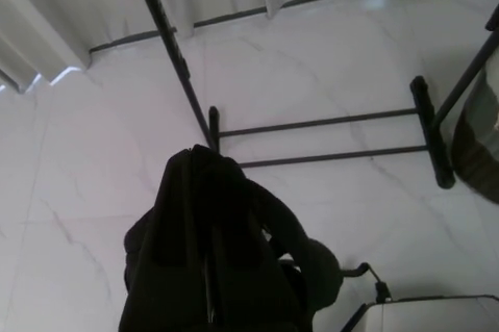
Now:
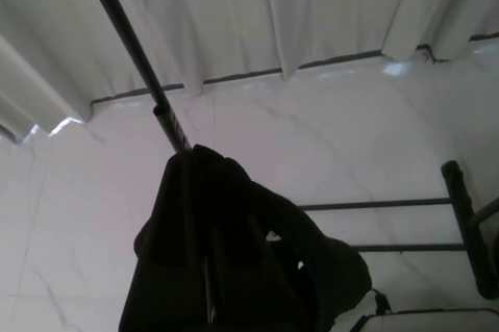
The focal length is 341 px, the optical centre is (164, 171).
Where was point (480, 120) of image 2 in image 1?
[446, 41]
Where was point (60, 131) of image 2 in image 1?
[62, 80]
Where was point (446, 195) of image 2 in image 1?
[413, 105]
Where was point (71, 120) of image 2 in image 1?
[71, 69]
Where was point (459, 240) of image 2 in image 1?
[423, 142]
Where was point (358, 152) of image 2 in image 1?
[336, 76]
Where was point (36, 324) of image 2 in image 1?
[45, 244]
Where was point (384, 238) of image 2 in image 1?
[358, 147]
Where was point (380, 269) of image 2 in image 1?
[354, 172]
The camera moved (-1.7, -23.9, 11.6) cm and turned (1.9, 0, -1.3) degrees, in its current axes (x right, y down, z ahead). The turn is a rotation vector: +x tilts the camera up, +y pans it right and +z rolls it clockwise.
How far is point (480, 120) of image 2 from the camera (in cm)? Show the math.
Match in image 1: (446, 41)
Lens distortion: small
With the camera's turn undone = (446, 41) rotated by (-1.9, 0, 1.3) degrees = (445, 60)
Shift in y = 60 − 120 = -60 px
Pixels from centre = 60 − 171 = -111 px
Depth = (focal length × move down − pixels from centre × move ahead) ÷ shift = (341 × (-23.9) − (-111) × 11.6) ÷ (-60) = (-8149.9 − (-1287.6)) ÷ (-60) = -6862.3 ÷ (-60) = 114.4 cm
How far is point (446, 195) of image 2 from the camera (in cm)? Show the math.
Match in image 1: (413, 105)
Lens distortion: small
With the camera's turn undone = (413, 105) rotated by (-1.9, 0, 1.3) degrees = (413, 122)
Shift in y = 122 − 195 = -73 px
Pixels from centre = 122 − 171 = -49 px
Depth = (focal length × move down − pixels from centre × move ahead) ÷ shift = (341 × (-23.9) − (-49) × 11.6) ÷ (-73) = (-8149.9 − (-568.4)) ÷ (-73) = -7581.5 ÷ (-73) = 103.9 cm
